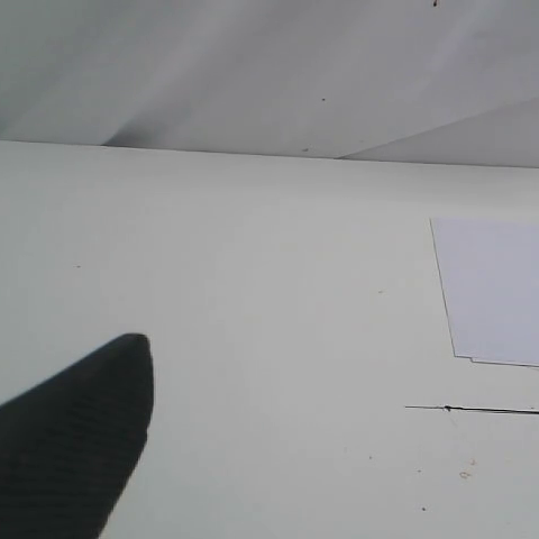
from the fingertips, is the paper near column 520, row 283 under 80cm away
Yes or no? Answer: Yes.
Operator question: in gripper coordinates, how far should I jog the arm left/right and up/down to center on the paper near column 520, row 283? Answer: Right by 14.9cm, then down by 13.2cm.
